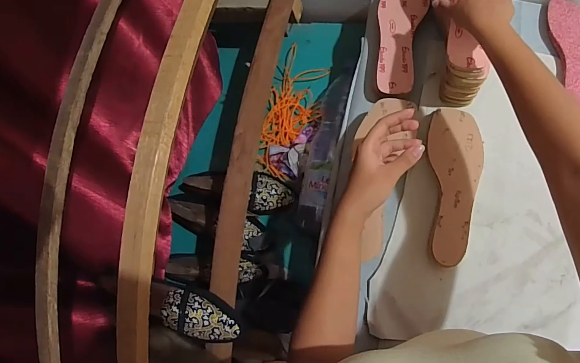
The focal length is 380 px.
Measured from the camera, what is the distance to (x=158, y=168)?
1.144 ft

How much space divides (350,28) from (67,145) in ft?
2.029

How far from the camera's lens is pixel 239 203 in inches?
22.76

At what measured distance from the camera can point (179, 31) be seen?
1.202 feet

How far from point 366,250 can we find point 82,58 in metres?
0.471

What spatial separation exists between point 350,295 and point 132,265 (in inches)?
9.42

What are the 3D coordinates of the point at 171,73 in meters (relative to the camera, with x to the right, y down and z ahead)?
(-0.124, -0.102, 0.359)

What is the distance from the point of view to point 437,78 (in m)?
0.570

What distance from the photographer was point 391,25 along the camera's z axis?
575 millimetres

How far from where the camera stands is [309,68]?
794mm

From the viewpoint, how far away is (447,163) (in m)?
0.513

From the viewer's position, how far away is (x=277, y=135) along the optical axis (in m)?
0.779

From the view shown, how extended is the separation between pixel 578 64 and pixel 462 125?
251 mm

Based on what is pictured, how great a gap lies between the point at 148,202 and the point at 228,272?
26.2 centimetres

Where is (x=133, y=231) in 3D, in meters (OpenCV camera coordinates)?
(-0.151, 0.050, 0.338)

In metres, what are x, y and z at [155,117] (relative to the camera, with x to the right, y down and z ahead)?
(-0.135, -0.056, 0.354)

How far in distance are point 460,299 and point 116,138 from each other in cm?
62.7

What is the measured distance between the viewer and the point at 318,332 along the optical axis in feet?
1.320
